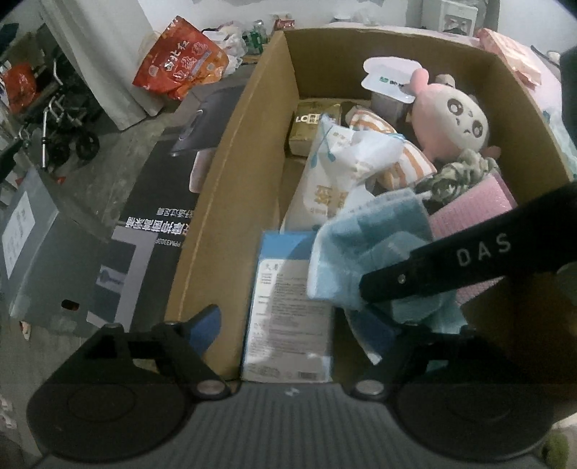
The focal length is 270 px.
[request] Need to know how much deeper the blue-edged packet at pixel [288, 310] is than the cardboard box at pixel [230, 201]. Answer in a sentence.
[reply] Measured from the camera, the blue-edged packet at pixel [288, 310] sits behind the cardboard box at pixel [230, 201] by 0.034 metres.
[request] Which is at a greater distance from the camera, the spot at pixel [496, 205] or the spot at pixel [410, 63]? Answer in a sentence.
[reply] Of the spot at pixel [496, 205] and the spot at pixel [410, 63], the more distant from the viewpoint is the spot at pixel [410, 63].
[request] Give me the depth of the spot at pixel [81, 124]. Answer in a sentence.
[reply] From where the picture was taken, the spot at pixel [81, 124] is about 1.118 metres away.
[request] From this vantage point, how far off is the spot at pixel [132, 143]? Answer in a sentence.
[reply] The estimated depth of the spot at pixel [132, 143] from the camera is 1.194 metres.
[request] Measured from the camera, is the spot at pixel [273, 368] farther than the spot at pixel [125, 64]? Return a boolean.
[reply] false
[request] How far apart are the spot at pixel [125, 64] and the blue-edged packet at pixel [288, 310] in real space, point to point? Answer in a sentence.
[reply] The distance from the spot at pixel [125, 64] to the blue-edged packet at pixel [288, 310] is 1.534 metres.
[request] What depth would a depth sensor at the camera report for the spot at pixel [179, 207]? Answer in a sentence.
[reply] From the lens, the spot at pixel [179, 207] is about 0.387 metres away.
